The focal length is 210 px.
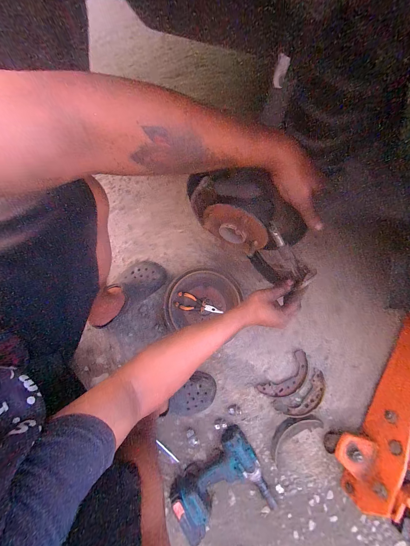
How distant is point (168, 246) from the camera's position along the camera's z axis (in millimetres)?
735

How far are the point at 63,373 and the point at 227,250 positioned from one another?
1.819 feet

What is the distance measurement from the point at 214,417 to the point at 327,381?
1.196 ft

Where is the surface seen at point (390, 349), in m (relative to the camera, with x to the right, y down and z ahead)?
(0.554, 0.229, 0.638)

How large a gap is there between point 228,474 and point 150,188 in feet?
2.964

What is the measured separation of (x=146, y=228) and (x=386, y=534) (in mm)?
1102

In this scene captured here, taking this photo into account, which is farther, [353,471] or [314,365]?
[314,365]

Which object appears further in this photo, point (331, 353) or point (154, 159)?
point (331, 353)

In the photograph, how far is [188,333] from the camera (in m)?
0.379

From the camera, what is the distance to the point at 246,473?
0.550m

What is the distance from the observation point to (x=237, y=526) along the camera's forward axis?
563 millimetres

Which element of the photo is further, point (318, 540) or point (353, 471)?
point (318, 540)

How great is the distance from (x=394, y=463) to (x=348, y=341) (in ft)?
0.964

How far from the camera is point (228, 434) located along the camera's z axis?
0.596 meters

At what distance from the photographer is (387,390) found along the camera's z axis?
59.1 cm

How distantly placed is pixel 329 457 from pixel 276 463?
0.491ft

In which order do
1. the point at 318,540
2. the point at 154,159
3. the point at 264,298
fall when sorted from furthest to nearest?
the point at 318,540 → the point at 264,298 → the point at 154,159

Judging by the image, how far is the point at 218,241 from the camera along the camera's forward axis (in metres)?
0.744

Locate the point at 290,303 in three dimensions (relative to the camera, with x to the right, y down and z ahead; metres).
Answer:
(0.157, 0.056, 0.395)

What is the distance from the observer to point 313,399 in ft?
2.017

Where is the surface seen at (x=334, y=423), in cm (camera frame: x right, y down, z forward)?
(36.9, 43.1, 61.2)

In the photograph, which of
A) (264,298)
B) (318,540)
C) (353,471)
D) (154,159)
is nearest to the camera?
(154,159)

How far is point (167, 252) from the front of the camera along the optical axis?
0.729m
